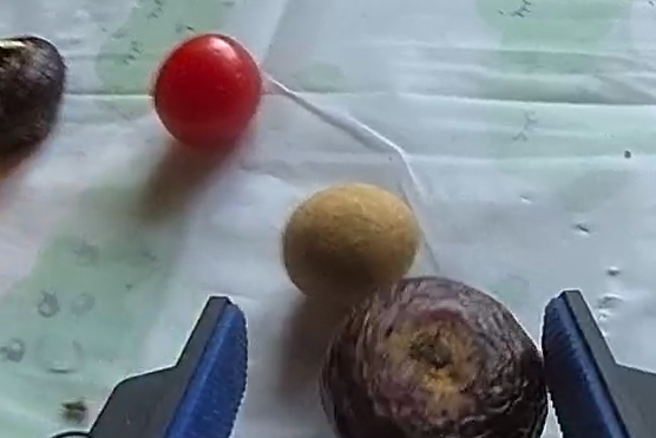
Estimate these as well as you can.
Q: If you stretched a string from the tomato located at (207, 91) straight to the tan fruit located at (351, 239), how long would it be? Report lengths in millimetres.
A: 62
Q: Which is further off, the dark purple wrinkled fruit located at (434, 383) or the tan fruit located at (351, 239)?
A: tan fruit
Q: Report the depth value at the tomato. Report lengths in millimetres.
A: 176
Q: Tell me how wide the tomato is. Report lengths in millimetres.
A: 30
